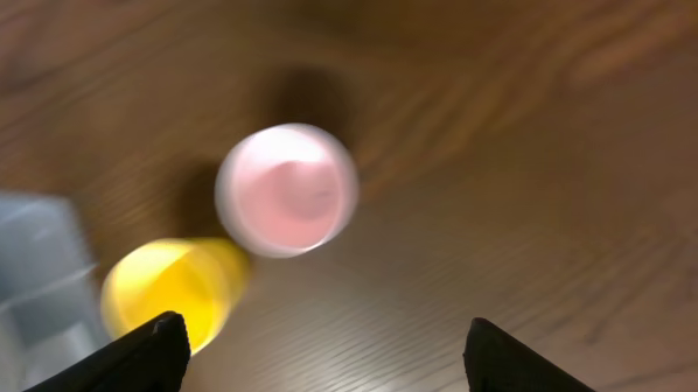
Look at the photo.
Q: Which way is the yellow bowl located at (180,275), left or right of the gripper jaws?
A: left
Q: Tell me how far into the scene the yellow bowl sits, measured from the camera. [inches] Digits only.
A: 10.0
